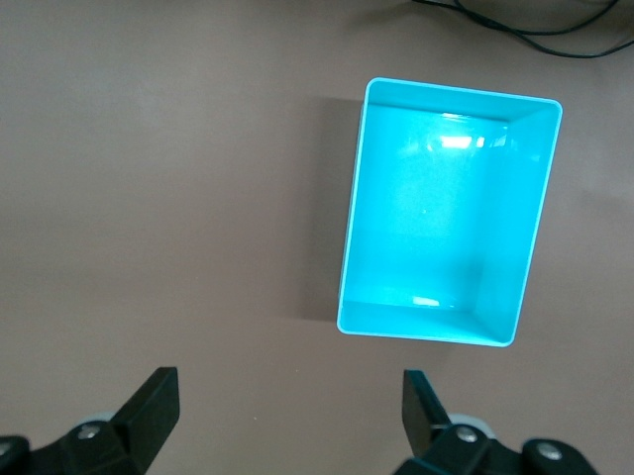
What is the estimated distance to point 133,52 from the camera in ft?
1.736

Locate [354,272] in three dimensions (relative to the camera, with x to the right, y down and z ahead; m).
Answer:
(0.053, 0.052, 0.593)

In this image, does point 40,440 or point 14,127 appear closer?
point 14,127

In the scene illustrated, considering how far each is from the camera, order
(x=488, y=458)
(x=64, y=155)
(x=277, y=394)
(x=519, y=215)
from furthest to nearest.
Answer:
(x=277, y=394) → (x=64, y=155) → (x=519, y=215) → (x=488, y=458)

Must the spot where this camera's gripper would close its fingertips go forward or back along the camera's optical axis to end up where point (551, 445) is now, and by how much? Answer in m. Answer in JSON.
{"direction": "back", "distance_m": 0.067}

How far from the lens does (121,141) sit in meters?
0.549

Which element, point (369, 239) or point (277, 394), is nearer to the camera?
point (369, 239)

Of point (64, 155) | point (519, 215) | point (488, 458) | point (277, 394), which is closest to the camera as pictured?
point (488, 458)

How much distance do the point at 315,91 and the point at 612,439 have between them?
0.768m

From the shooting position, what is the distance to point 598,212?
589 millimetres

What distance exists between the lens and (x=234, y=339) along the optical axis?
0.606m

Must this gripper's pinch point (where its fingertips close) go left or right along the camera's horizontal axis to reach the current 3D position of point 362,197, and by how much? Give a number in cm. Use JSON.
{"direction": "right", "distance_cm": 7.4}

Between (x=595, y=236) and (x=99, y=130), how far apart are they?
766 mm

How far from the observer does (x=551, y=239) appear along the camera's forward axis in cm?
59.4

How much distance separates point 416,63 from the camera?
0.543 meters

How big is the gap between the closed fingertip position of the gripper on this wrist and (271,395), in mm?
506

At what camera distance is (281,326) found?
605 millimetres

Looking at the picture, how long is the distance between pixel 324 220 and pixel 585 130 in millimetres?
413

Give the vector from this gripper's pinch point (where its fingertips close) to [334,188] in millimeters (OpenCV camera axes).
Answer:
(33, -135, 406)

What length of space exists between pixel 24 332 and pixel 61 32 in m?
0.451

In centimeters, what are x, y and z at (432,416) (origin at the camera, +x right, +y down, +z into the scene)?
(3.4, 5.3, 11.5)

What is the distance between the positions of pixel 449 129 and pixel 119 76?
476mm

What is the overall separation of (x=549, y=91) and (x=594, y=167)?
0.450ft

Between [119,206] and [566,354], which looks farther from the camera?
[566,354]

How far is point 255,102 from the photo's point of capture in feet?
1.791

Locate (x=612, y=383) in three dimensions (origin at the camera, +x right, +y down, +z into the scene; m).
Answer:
(0.495, 0.244, 0.641)

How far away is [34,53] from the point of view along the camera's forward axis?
525mm
